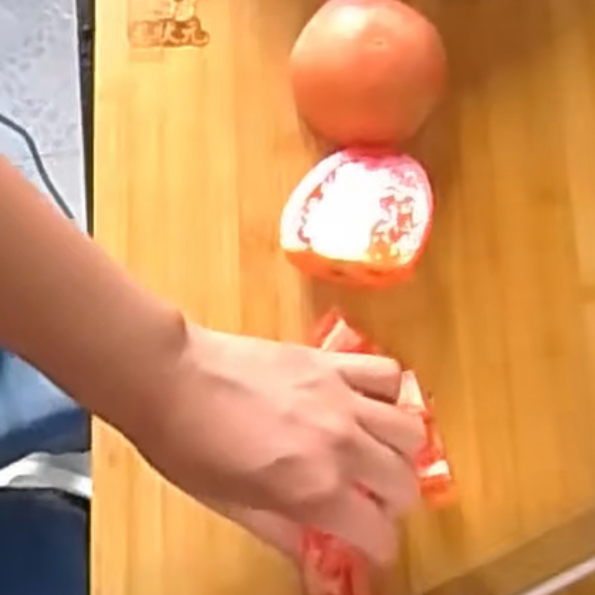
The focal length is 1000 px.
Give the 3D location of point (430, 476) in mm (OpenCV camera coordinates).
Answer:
(62, 80, 475)

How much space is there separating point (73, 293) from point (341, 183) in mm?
174

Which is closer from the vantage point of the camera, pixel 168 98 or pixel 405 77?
pixel 405 77

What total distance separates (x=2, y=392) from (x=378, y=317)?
240 millimetres

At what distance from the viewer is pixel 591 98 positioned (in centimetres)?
49.9

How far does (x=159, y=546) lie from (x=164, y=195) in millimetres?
170

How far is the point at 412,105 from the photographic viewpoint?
471 mm

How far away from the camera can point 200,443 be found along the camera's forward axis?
0.40 m

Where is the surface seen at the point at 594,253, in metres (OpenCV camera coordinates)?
(0.148, -0.023, 0.497)

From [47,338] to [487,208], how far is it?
24.1 centimetres

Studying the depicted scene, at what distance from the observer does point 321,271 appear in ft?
1.57

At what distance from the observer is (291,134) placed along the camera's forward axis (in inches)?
19.90

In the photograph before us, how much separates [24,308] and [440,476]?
0.716ft

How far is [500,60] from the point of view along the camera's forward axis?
50.4 cm

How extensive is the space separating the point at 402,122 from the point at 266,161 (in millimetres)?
75

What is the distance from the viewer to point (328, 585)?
474 mm

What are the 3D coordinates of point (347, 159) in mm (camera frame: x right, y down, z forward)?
(25, -68, 487)

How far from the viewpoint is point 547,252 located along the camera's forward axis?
0.50 m

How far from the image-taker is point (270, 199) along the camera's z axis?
19.99 inches
